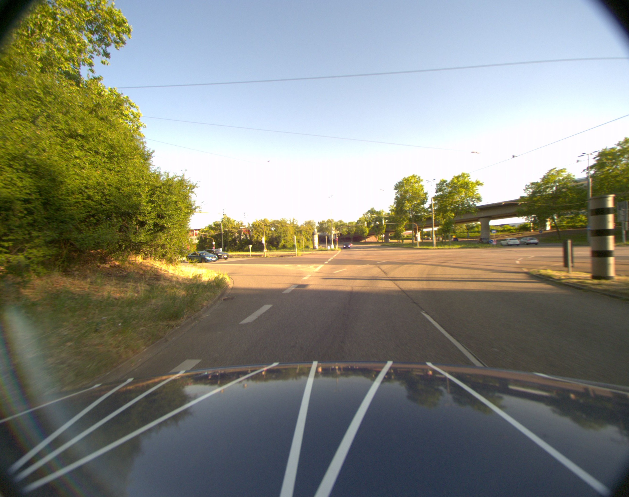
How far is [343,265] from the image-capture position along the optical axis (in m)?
16.6

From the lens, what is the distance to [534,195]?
5244 centimetres

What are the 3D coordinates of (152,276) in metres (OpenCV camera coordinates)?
(-6.73, 1.04, 9.10)

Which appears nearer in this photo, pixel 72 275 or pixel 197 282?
pixel 72 275

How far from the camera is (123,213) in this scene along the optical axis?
21.6ft

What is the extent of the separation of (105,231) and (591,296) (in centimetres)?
1277

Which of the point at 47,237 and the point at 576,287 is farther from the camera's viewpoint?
the point at 576,287

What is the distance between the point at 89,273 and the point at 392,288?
33.2 ft

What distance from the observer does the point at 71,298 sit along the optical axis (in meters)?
5.18

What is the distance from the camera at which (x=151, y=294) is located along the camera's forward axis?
21.0 ft

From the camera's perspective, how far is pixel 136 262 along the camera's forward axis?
10584mm

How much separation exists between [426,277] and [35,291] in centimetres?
1203

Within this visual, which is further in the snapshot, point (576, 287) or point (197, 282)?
point (197, 282)

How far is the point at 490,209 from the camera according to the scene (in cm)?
7740

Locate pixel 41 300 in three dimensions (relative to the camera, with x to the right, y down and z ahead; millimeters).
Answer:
(-5983, 1082, 4826)

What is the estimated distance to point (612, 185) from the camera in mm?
38182

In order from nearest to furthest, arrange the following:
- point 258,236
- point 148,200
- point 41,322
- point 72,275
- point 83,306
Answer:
1. point 41,322
2. point 83,306
3. point 72,275
4. point 148,200
5. point 258,236

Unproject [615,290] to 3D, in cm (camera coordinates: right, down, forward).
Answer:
(730, 97, 538)

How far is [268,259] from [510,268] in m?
23.5

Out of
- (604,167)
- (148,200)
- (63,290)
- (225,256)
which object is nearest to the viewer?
(63,290)

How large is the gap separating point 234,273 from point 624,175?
209ft

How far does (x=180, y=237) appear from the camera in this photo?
1226 centimetres

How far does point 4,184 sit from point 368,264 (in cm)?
1583
